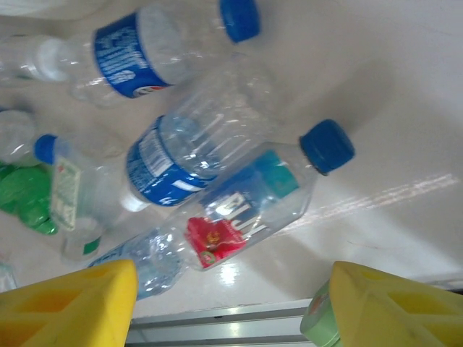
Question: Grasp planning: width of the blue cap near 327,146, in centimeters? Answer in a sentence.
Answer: The width across the blue cap near 327,146 works out to 2.7 cm.

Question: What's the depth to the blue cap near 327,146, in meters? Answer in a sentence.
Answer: Relative to the camera, the blue cap near 327,146 sits at a depth of 0.169 m.

